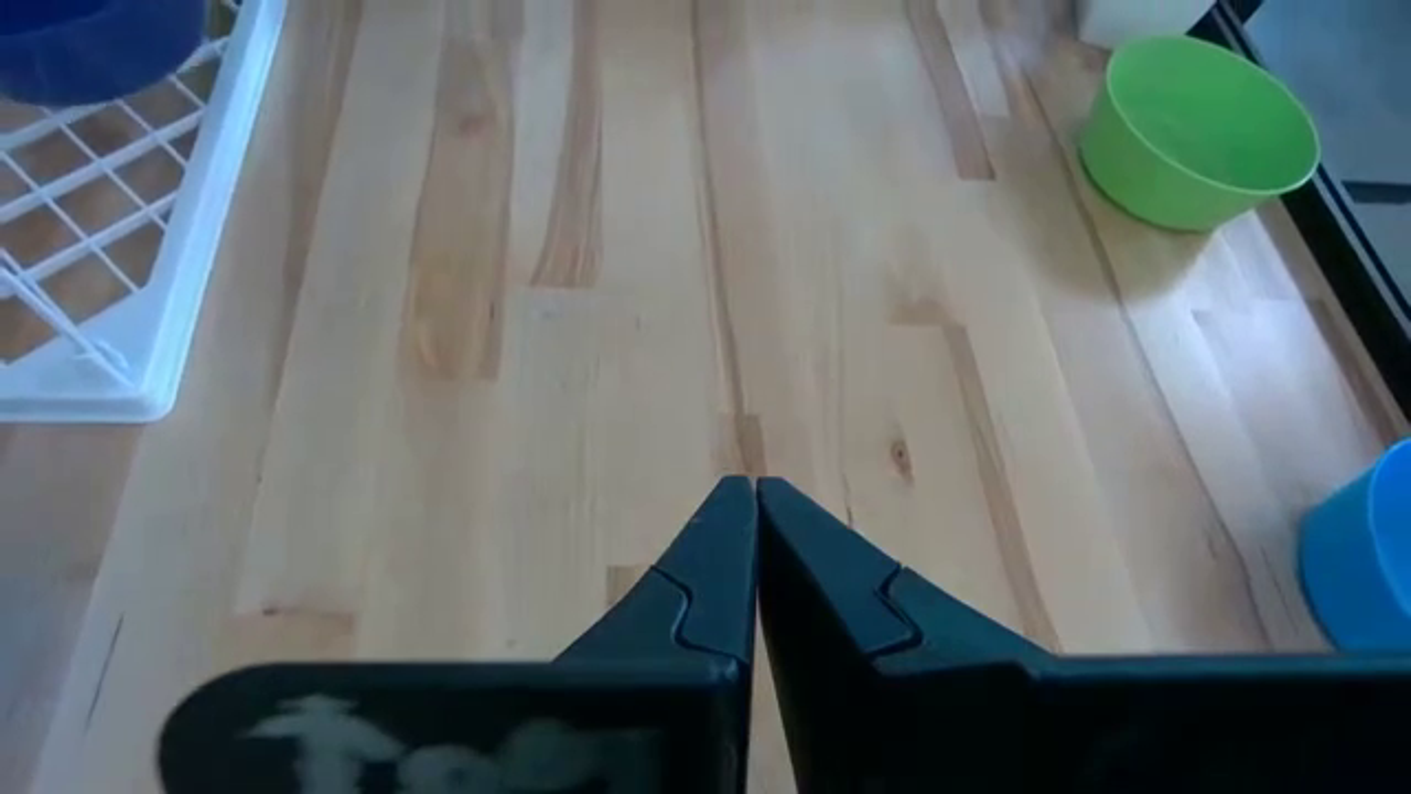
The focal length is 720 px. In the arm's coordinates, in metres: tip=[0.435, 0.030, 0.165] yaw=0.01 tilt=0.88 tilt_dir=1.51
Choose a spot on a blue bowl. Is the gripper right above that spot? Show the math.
Blue bowl: pixel (91, 51)
Where the gripper would land: (690, 680)
Offset right in the picture: about -0.241 m
Offset up in the picture: about 0.213 m
Picture right, in the arm's axes = (cos(yaw), sin(yaw)) = (cos(0.01), sin(0.01)) = (1.000, 0.010)
Picture up, in the arm's axes = (-sin(yaw), cos(yaw)) = (-0.010, 1.000)
Move = offset right * picture right + offset up * picture up = -0.241 * (1.000, 0.010) + 0.213 * (-0.010, 1.000) = (-0.243, 0.211) m
Target = tip + move = (0.435, 0.030) + (-0.243, 0.211) = (0.192, 0.241) m
Distance to move = sqrt((-0.243)^2 + 0.211^2) = 0.322 m
Lined up (within 0.02 m)? 0.322 >= 0.02, so no
